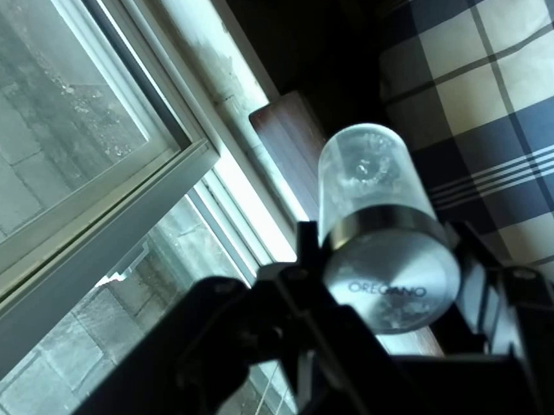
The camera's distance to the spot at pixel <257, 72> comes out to 52.9 cm.
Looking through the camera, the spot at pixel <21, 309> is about 29.9 cm away.
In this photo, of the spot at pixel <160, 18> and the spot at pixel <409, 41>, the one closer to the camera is the spot at pixel <160, 18>.
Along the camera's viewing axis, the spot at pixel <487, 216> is 68.7 cm out.
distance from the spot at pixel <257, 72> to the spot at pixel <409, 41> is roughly 27.8 cm
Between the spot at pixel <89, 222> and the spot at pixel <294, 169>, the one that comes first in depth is the spot at pixel <89, 222>.
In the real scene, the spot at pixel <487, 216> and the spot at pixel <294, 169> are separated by 35.0 cm, point to point.
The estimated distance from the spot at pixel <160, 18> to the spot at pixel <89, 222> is 24.9 cm.
